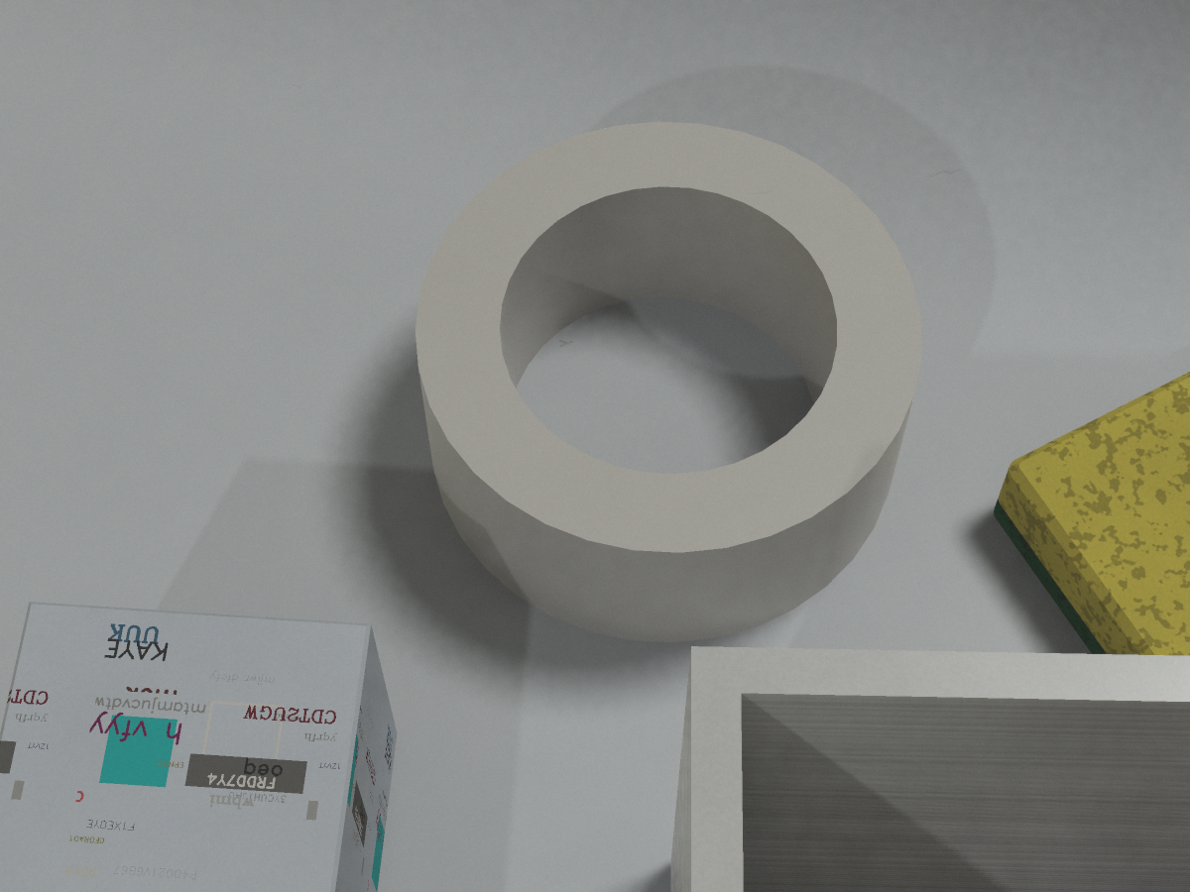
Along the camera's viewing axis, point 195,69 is 22.3in out.
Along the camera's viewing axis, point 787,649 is 14.0in out.
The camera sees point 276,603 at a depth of 19.4in.
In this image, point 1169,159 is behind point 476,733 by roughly 3.0in.
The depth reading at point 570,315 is 20.7in.
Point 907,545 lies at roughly 19.6in from the camera.
